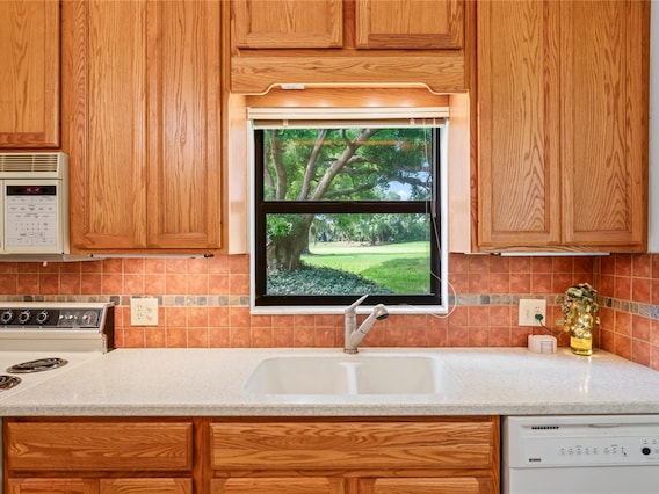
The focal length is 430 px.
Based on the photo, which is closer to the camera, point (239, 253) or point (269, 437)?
point (269, 437)

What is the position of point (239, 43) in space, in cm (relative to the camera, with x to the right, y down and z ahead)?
(-34, -76, 161)

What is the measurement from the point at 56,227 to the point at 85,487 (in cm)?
90

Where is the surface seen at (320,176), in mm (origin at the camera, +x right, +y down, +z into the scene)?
(-42, -343, 2094)

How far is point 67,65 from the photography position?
1.64m

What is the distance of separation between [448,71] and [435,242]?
2.62 ft

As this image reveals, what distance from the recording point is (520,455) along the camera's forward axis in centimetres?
127

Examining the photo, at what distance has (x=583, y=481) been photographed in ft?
4.20

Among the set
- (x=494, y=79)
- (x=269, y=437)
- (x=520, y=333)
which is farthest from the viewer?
(x=520, y=333)

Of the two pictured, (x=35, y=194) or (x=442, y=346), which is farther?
(x=442, y=346)

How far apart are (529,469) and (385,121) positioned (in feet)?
4.79

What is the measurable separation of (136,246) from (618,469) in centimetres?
178

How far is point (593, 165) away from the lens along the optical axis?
159cm

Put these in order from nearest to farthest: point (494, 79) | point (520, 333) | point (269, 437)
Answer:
1. point (269, 437)
2. point (494, 79)
3. point (520, 333)

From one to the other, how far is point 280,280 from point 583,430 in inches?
53.1

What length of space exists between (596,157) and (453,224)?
1.91ft

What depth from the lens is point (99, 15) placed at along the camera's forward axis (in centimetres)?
163

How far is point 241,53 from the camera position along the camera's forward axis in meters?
1.62

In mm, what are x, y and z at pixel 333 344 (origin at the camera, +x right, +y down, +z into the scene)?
(19, 449, 1959)

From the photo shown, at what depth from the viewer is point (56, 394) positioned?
135 cm

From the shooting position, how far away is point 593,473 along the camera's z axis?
128 centimetres

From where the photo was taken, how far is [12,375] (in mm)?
1575

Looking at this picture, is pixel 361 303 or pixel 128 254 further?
pixel 361 303
